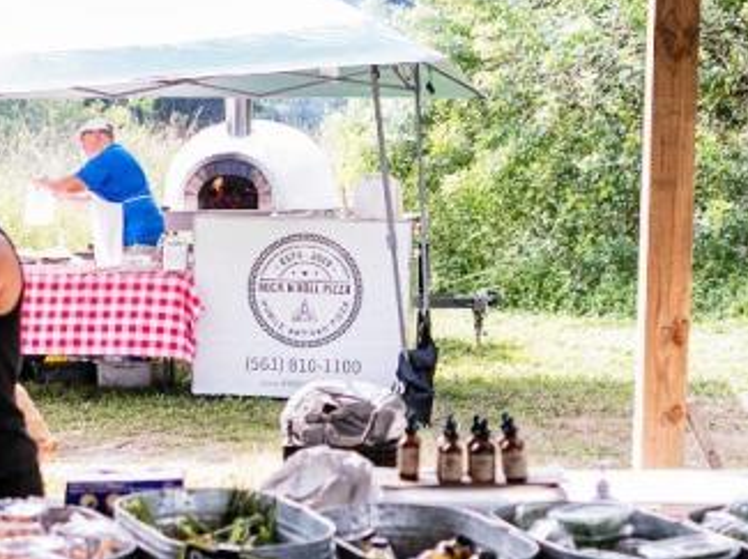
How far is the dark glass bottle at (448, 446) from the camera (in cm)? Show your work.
Endpoints: (449, 414), (449, 486)
Actual span ≈ 17.6 cm
Span in the image = 486 - 414 = 72 px
Focal length ≈ 1710 px
Distance = focal length × actual span / span in the image = 1710 × 17.6 / 72 = 418.0 cm
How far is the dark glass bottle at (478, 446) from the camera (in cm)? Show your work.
Endpoints: (480, 415), (480, 486)
Actual span ≈ 17.4 cm
Span in the image = 486 - 415 = 71 px
Distance = focal length × actual span / span in the image = 1710 × 17.4 / 71 = 419.1 cm
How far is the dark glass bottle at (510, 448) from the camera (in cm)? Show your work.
Endpoints: (507, 411), (516, 484)
Actual span ≈ 18.2 cm
Span in the image = √((516 - 507)² + (484 - 411)²) = 74 px
Distance = focal length × actual span / span in the image = 1710 × 18.2 / 74 = 420.6 cm
